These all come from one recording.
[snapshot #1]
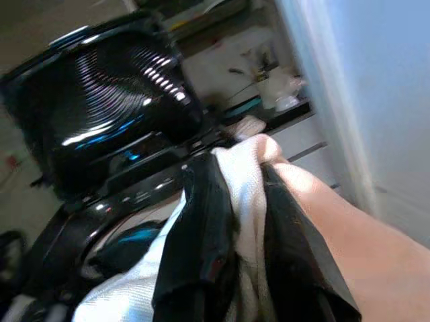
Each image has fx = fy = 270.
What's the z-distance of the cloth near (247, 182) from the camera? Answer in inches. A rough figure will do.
3 inches.
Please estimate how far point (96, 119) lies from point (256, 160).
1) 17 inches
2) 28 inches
2
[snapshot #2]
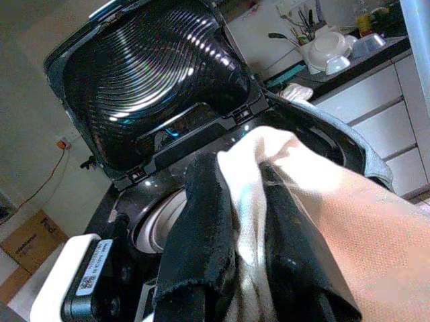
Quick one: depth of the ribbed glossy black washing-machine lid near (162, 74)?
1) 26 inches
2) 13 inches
1
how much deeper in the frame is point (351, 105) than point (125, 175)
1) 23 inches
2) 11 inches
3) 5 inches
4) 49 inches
2
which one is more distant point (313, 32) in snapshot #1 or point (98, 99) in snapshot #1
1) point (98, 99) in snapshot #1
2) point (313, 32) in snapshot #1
1
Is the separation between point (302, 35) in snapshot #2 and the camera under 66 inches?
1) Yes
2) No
1
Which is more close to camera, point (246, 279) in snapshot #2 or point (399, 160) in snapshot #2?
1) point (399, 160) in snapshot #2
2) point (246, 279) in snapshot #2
2
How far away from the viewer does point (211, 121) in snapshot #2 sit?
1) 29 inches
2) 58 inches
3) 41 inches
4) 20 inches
1
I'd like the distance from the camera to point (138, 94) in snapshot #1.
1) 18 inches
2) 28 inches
2
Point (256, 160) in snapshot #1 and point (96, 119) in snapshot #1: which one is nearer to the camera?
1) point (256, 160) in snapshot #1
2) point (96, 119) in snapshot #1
1
